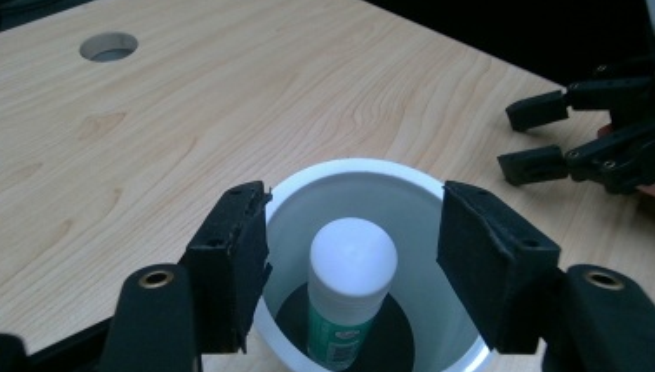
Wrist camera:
### Quick one: depth of the surface at x=39, y=240, in cm? A rough figure will do.
about 21 cm

### Estimate the camera's range to the small bottle located at x=350, y=282. Give it in cm. A rough figure will do.
about 10 cm

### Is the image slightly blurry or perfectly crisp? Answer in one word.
Blurry

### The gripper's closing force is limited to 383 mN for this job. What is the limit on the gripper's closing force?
383 mN

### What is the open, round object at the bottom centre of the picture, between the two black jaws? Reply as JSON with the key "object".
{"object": "white cup"}

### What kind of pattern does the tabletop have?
Light wood grain

